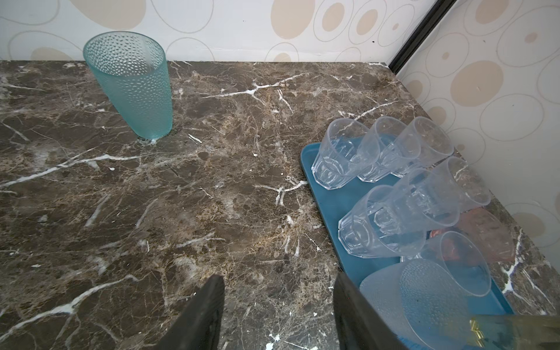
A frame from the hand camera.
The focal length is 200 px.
To face the frosted tumbler located at <125, 57> head-on, the hand should translate 196 mm left and 99 mm up.
With respect to the gripper tips, the lateral displacement of the blue tray located at <335, 201> is 100 mm right.
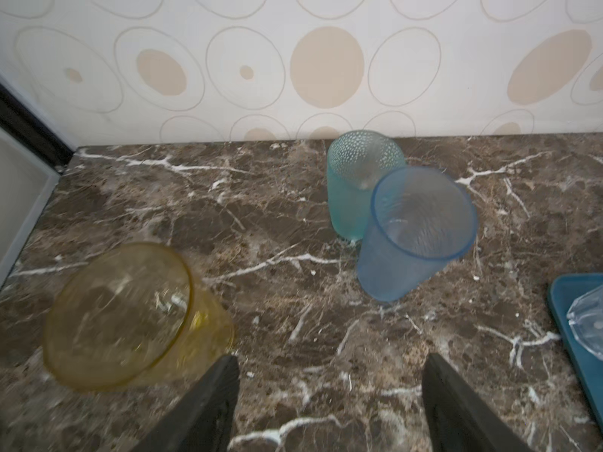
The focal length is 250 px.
To face the frosted tumbler located at <363, 154> head-on, the hand should translate 39 mm right and 25 mm up.
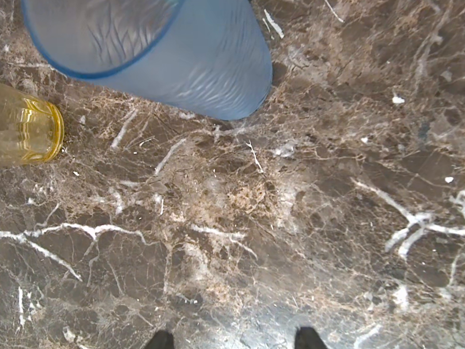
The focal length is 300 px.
To face the frosted tumbler located at <187, 32> head-on, the hand should translate 17 mm left and 83 mm up.
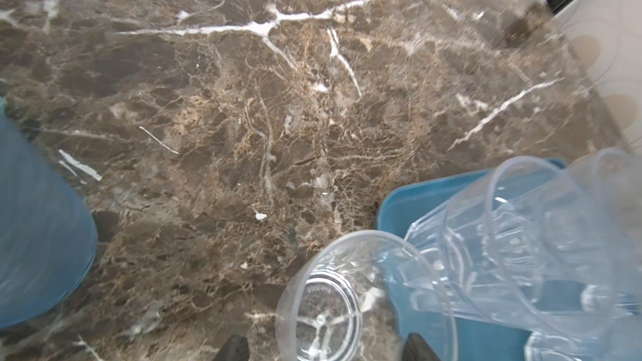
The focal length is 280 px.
To face the blue tumbler located at <10, 228> head-on, the hand should translate 89 mm left and 43 mm up.
